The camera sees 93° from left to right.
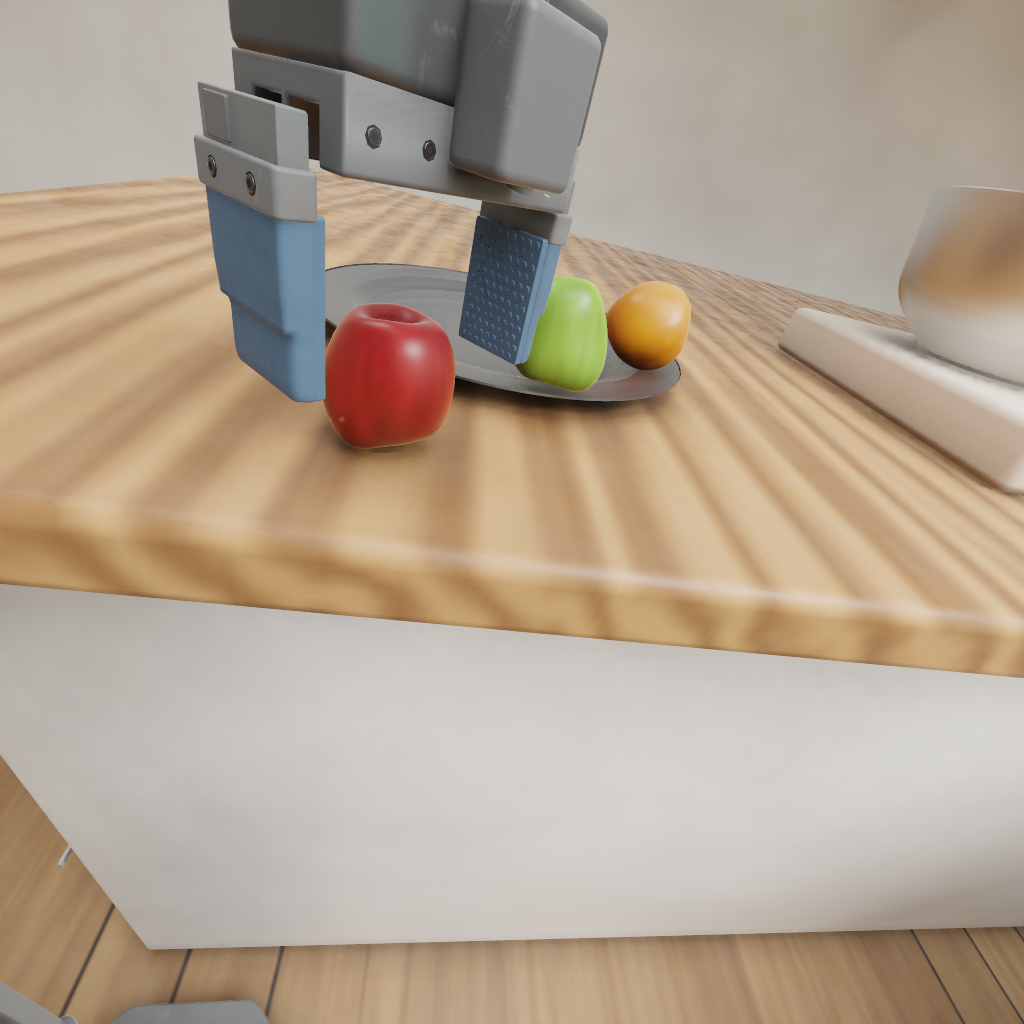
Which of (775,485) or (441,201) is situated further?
(441,201)

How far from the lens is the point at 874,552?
268 millimetres

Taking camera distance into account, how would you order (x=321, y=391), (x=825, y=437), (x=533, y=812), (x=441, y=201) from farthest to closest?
(x=441, y=201)
(x=533, y=812)
(x=825, y=437)
(x=321, y=391)

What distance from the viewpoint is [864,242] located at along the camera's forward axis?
59.10 inches

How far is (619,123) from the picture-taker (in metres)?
1.287

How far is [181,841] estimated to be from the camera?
50.3 centimetres

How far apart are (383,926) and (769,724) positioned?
65.6 centimetres

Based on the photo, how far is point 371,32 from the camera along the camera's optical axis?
106 mm

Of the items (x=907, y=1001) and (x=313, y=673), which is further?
(x=907, y=1001)

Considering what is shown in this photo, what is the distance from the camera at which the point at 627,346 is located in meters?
0.367

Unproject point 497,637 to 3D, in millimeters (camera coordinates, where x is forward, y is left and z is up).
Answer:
(343, 10, -88)

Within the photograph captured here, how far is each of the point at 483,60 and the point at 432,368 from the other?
0.336 feet

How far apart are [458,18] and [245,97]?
54mm

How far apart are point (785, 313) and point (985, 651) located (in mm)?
925

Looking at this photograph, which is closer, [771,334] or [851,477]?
[851,477]

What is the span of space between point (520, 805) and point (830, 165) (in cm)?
178.5

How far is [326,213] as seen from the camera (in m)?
0.745

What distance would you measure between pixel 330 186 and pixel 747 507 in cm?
112.2

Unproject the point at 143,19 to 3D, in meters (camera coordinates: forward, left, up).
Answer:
(1.116, 0.843, 1.127)

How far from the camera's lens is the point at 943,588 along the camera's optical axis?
25.3 cm

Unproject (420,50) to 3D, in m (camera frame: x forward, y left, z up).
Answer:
(0.115, 0.022, 0.109)

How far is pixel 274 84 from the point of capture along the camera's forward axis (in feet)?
0.403

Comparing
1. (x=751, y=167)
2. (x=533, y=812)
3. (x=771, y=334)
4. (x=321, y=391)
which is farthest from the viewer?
(x=751, y=167)
